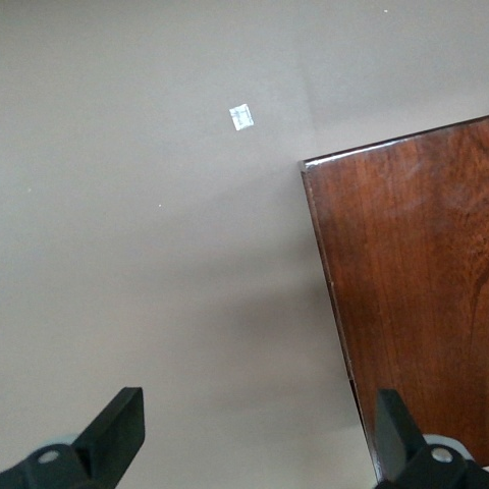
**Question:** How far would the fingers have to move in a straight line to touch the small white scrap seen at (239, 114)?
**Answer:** roughly 42.7 centimetres

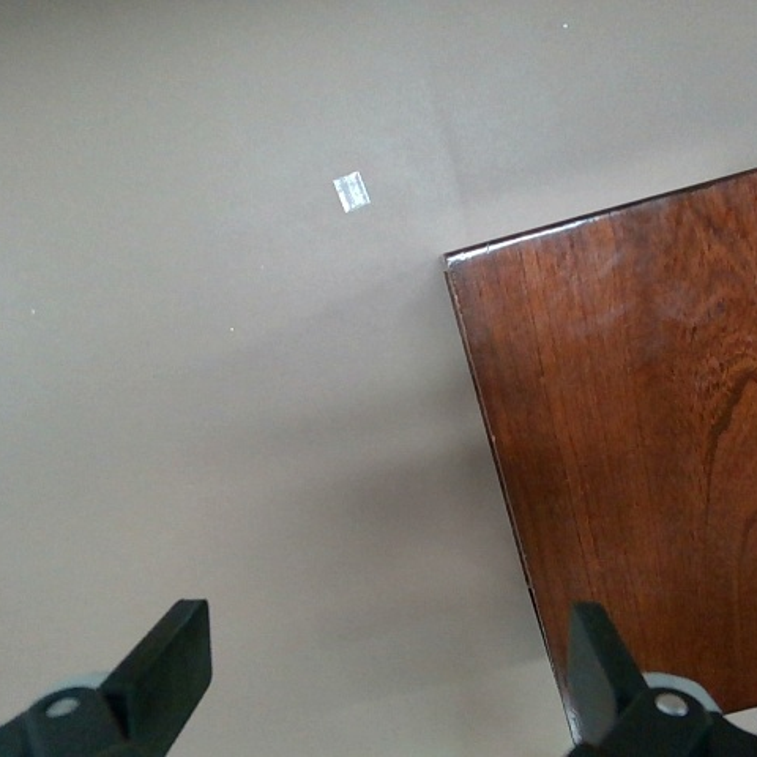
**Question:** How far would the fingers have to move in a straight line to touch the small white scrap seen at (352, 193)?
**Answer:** roughly 43.3 centimetres

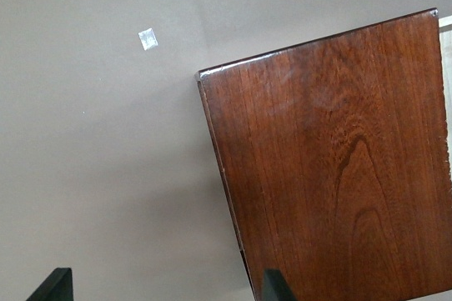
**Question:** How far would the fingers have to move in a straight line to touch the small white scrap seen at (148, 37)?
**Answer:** roughly 43.9 centimetres

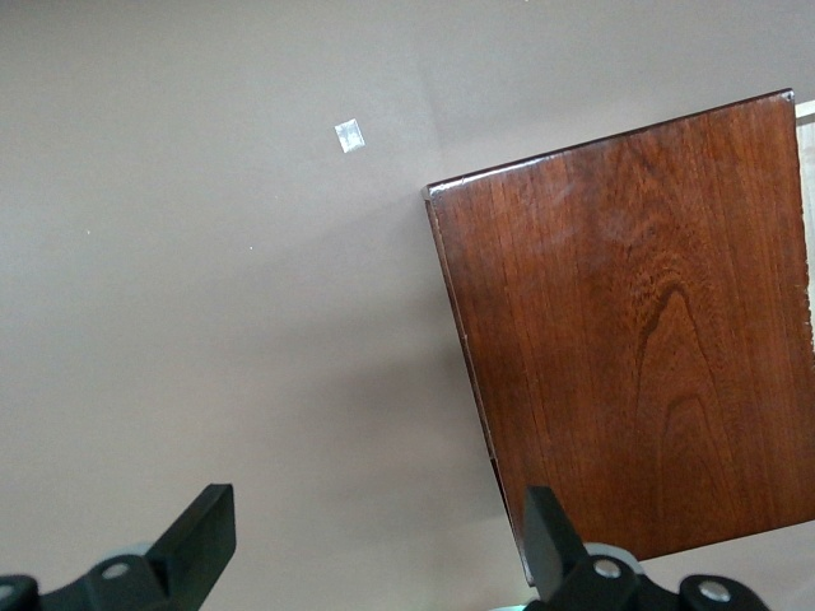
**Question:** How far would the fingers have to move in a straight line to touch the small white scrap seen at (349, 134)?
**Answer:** roughly 43.7 centimetres

